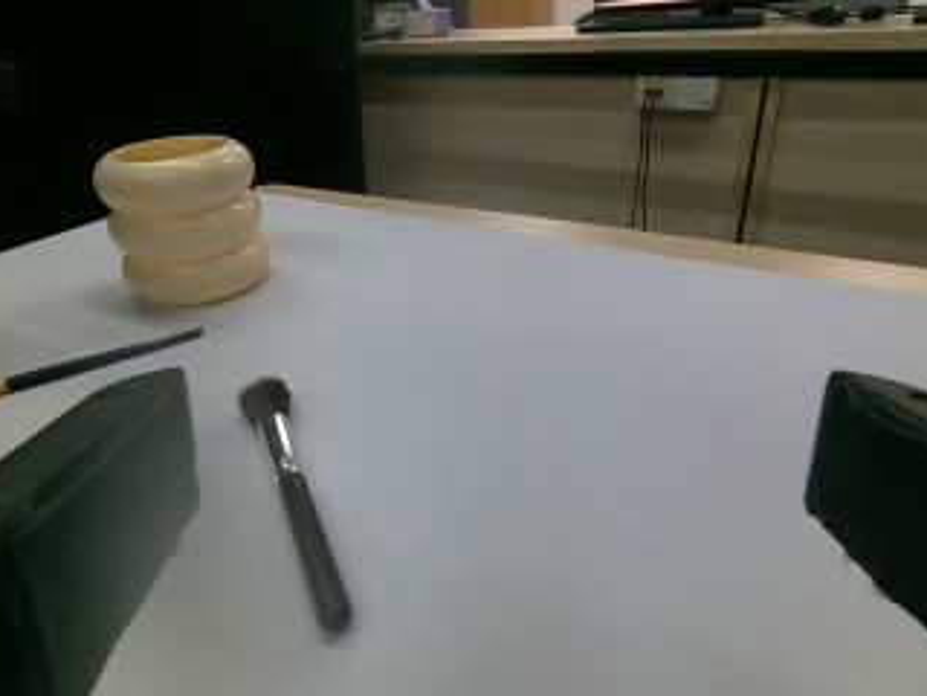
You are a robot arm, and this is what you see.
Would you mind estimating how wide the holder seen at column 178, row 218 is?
I'd put it at 9.7 cm.
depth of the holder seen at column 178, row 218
It's about 39.9 cm away.
